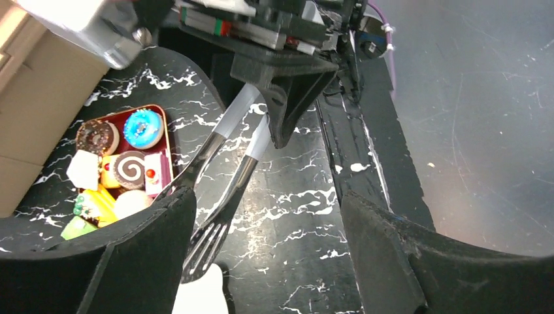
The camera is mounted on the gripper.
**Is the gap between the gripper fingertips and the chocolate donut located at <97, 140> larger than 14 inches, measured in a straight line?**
Yes.

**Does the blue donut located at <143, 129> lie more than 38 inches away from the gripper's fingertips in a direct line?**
No.

